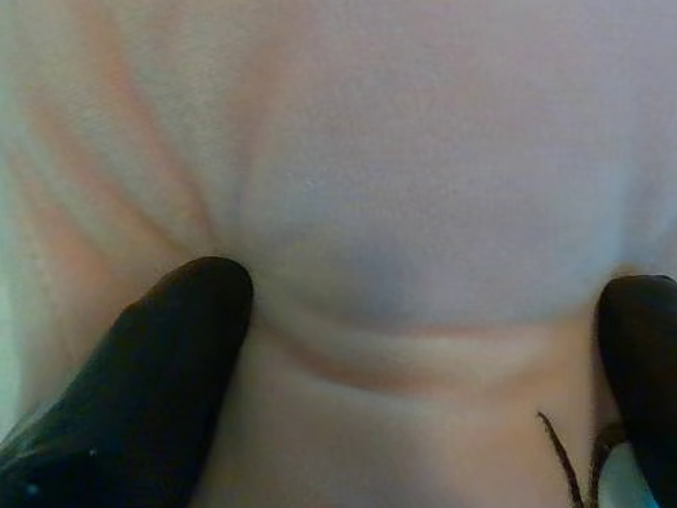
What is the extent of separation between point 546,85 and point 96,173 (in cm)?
7.2

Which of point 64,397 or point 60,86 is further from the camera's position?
point 60,86

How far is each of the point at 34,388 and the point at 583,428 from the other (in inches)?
3.70

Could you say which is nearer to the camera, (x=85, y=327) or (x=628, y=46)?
(x=628, y=46)

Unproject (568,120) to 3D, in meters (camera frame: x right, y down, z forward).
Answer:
(0.033, -0.019, 0.076)

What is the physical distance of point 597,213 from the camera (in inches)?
3.21

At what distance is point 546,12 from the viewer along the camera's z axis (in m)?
0.074

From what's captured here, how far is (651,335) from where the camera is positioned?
0.077 m

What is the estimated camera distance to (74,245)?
0.324ft

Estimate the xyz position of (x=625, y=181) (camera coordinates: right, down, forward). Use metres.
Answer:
(0.044, -0.011, 0.082)

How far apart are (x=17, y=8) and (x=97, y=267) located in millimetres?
43

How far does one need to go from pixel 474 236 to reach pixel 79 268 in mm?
68

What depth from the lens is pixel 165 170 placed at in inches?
3.55

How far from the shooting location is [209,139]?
0.280 ft

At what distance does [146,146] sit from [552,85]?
62 millimetres

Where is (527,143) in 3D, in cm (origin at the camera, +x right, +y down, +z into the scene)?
(2.6, -1.5, 7.6)

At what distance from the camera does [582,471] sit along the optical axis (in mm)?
85

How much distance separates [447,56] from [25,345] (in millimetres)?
87

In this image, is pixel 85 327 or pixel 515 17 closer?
pixel 515 17

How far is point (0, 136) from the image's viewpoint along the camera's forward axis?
0.097m

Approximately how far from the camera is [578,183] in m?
0.079
